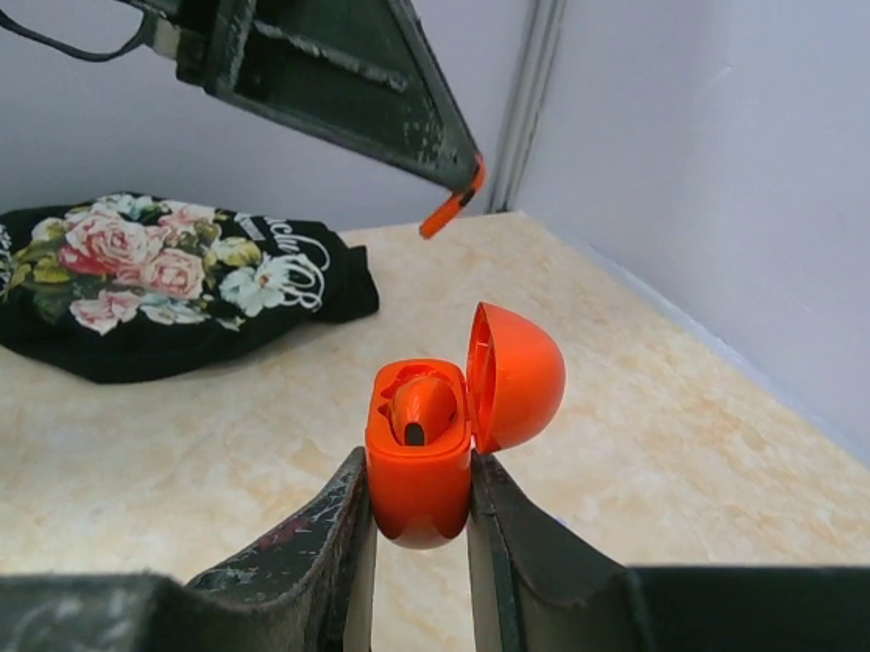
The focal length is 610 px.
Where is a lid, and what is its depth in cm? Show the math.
Position in the image: (513, 359)
Endpoints: (516, 314), (516, 445)
Apparent span = 445 - 314 = 131 px
Physical span ≈ 2.7 cm
Distance = focal length * physical span / apparent span = 610 * 2.7 / 131 = 12.6 cm
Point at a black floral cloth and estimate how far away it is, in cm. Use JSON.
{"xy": [125, 287], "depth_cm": 51.3}
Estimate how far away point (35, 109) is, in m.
0.558
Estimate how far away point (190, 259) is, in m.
0.553
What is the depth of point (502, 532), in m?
0.094
